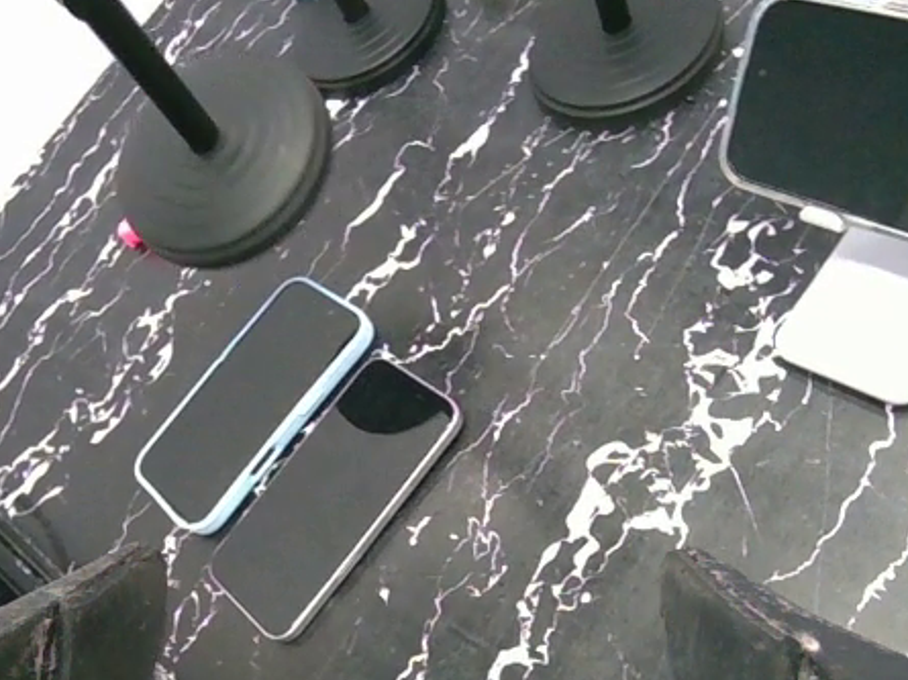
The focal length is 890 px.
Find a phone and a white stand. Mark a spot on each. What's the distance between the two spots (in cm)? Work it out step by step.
Phone: pixel (276, 374), depth ≈ 49.5 cm
White stand: pixel (876, 323), depth ≈ 37.9 cm
Difference in the image plane ≈ 28.1 cm
Depth difference = 49.5 - 37.9 = 11.6 cm
Total distance = √(difference in the image plane² + depth difference²) = √(28.1² + 11.6²) = 30.4 cm
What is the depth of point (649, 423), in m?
0.41
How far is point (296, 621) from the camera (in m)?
0.43
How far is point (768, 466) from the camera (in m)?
0.38
